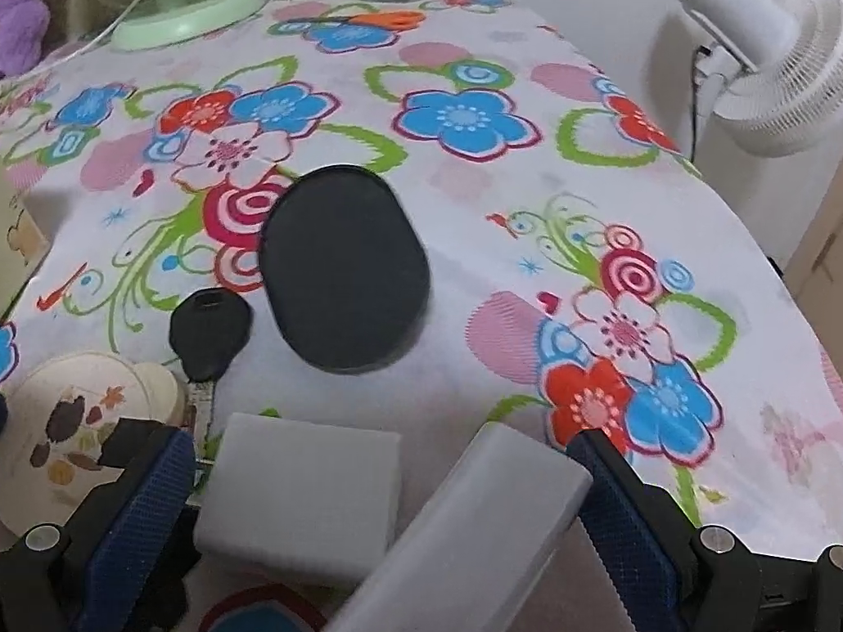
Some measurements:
(1) In the actual world, the black oval tray seen at (342,266) is how far from the white block seen at (299,501)? Tell me briefly.
Solution: Roughly 0.078 metres.
(2) Does the black oval tray surpass 0.025 metres in width?
Solution: yes
(3) Which is nearer to the camera, would you say: the black oval tray or the white block? Tell me briefly.
Solution: Looks like the white block.
